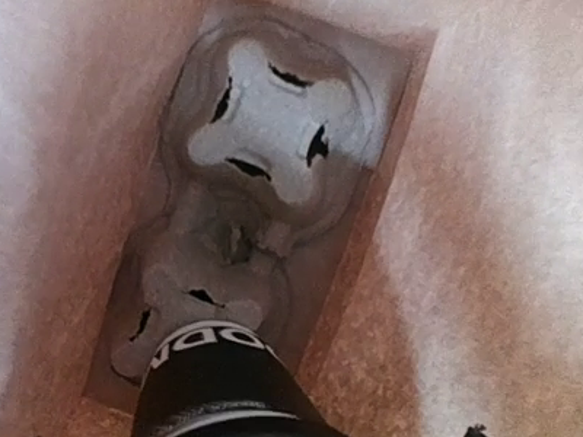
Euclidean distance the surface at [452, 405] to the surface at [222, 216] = 0.14 m
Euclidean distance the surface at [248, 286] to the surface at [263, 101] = 0.09 m
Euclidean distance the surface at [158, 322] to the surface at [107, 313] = 0.03 m
